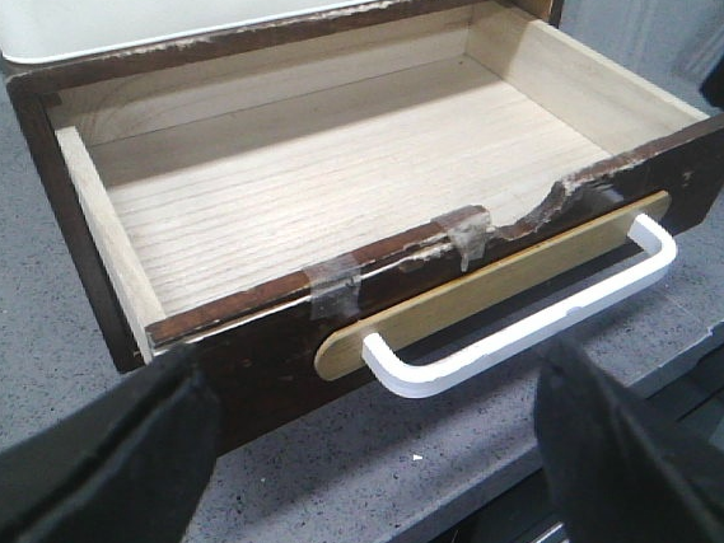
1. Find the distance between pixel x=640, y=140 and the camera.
0.372m.
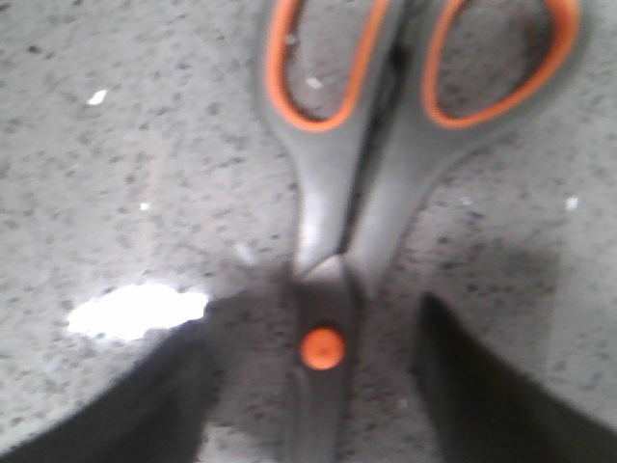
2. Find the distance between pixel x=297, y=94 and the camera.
0.126m.
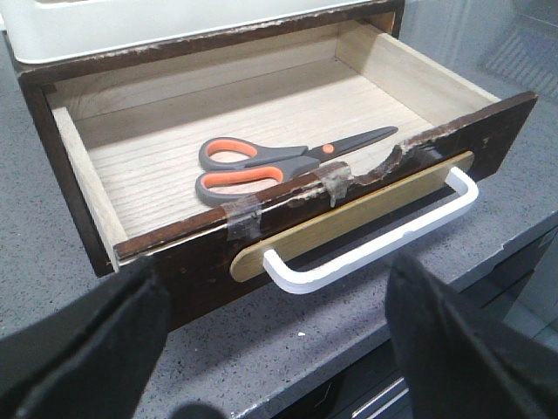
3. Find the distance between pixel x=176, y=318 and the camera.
0.243m.
